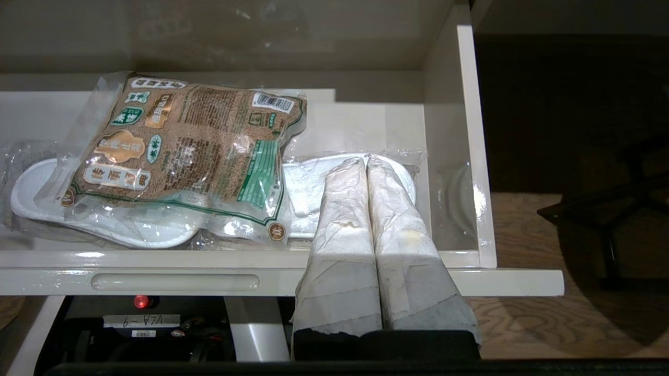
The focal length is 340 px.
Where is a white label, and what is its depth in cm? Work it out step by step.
Position in the image: (282, 105)
Edge pixels: (253, 99), (292, 107)
Apparent span = sqrt((292 - 253)^2 + (107 - 99)^2) = 40 px
Actual span ≈ 5.3 cm
Depth = focal length * actual span / apparent span = 340 * 5.3 / 40 = 45.0 cm
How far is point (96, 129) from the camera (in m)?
0.438
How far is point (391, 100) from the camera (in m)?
0.486
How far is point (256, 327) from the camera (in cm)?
56.6
